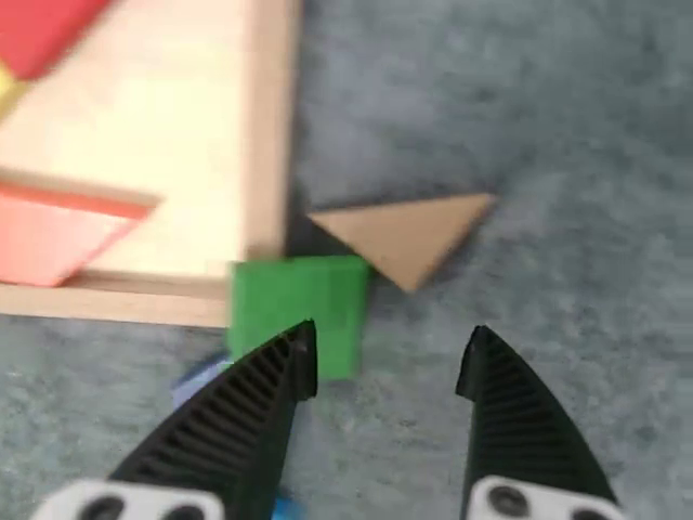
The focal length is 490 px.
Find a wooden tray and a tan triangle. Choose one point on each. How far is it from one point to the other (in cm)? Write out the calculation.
Wooden tray: at (270, 130), depth ≈ 12.7 cm
Tan triangle: at (405, 232), depth ≈ 13.7 cm
Offset across the image ≈ 4.5 cm
Depth offset = 13.7 - 12.7 = 1.0 cm
Straight-line distance = √(offset across the image² + depth offset²) = √(4.5² + 1.0²) = 4.6 cm
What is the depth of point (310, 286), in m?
0.14
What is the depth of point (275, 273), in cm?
13.4
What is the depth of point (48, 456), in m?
0.17
